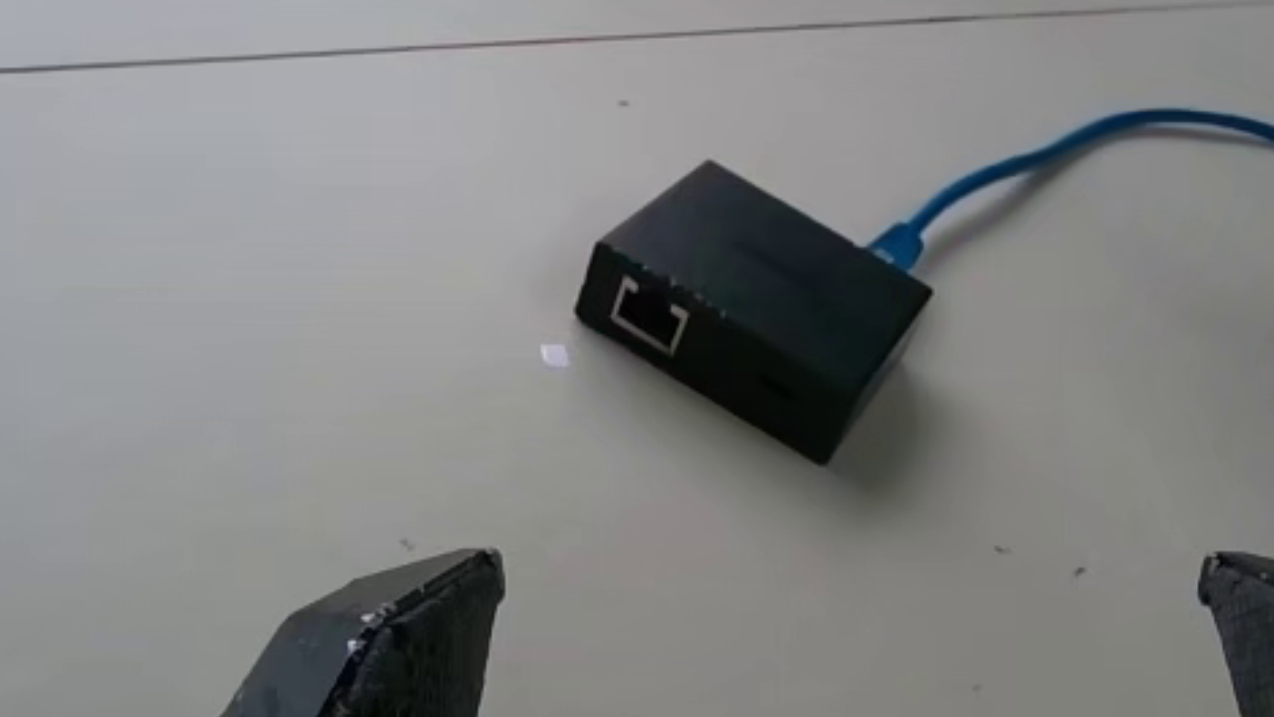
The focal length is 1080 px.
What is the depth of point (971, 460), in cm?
21.9
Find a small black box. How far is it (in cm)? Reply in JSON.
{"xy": [734, 291], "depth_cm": 20.4}
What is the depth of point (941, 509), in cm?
20.7
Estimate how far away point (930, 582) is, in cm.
19.4
